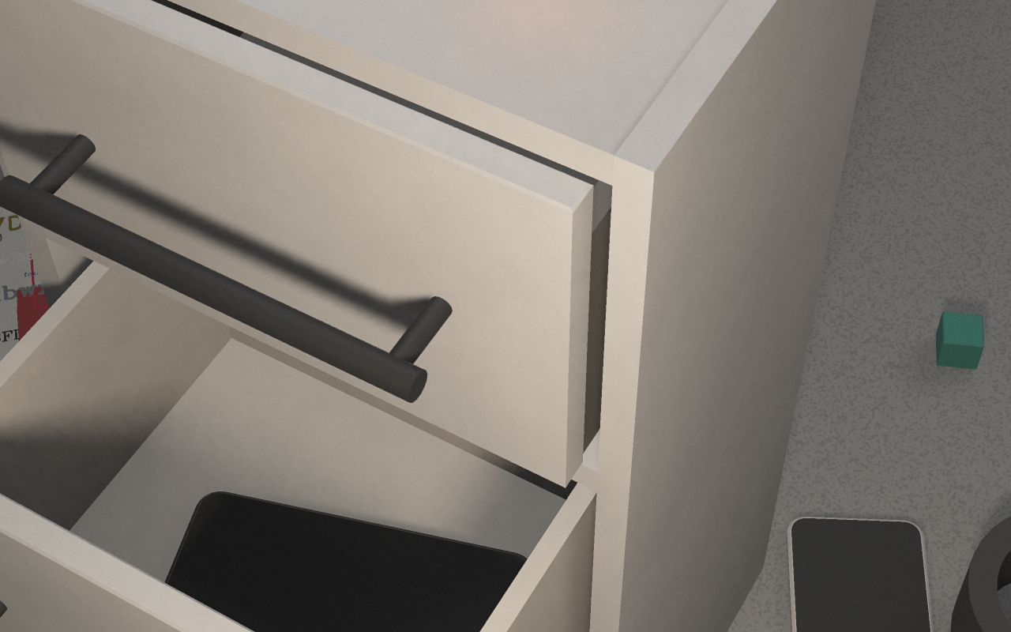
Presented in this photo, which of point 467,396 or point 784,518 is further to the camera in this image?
point 784,518

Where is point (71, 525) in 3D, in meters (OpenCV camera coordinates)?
(-0.187, 0.090, 0.778)

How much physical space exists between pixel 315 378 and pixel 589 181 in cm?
19.9

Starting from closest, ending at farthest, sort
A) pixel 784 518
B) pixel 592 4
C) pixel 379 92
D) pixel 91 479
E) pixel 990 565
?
pixel 592 4, pixel 379 92, pixel 91 479, pixel 990 565, pixel 784 518

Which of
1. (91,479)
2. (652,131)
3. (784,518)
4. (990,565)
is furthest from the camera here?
(784,518)

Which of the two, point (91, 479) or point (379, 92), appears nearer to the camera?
point (379, 92)

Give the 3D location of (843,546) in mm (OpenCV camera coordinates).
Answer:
(179, 122, 957)

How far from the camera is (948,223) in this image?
1104 millimetres

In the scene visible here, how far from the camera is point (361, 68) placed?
20.43 inches

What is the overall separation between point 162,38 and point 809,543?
0.54 m

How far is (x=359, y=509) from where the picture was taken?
2.568 ft

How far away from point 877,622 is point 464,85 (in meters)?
0.52

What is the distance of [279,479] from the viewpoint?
79.3 cm

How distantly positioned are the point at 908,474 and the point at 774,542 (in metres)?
0.09

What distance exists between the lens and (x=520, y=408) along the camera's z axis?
584mm

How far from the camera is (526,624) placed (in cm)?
64.1

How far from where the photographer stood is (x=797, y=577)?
945 millimetres

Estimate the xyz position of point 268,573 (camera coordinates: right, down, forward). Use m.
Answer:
(-0.099, 0.108, 0.755)

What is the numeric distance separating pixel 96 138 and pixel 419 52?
14.4 cm

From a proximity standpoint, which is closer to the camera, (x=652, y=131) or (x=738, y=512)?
(x=652, y=131)

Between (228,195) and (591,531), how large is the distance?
19.1 cm

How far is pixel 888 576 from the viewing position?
0.94m

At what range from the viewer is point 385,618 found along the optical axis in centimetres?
74.1
